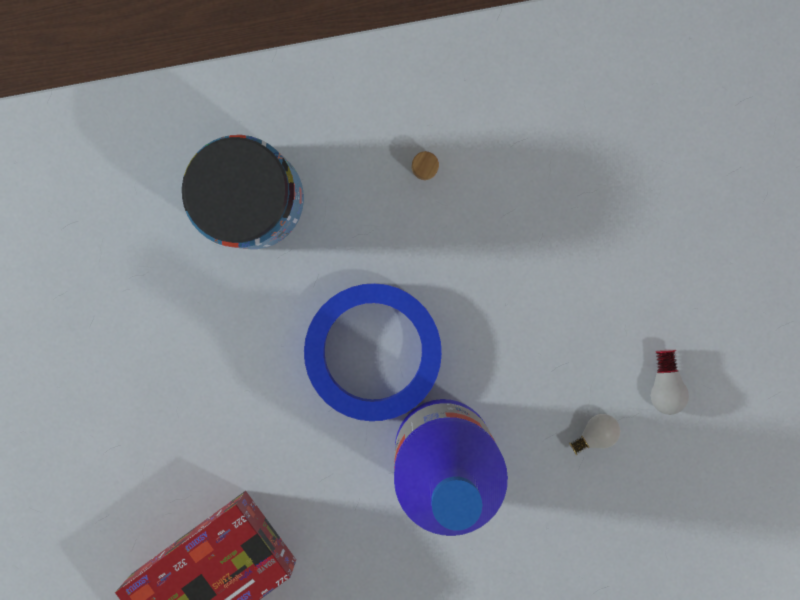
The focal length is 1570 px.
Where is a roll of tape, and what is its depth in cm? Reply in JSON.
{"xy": [354, 402], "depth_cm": 120.9}
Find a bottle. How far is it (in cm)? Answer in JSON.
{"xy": [448, 468], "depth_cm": 98.6}
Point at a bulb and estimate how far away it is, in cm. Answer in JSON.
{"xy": [668, 385], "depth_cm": 120.7}
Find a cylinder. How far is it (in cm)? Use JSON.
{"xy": [425, 165], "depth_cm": 120.1}
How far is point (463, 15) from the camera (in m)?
1.227
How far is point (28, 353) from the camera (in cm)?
123.3
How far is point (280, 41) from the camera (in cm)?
214.9
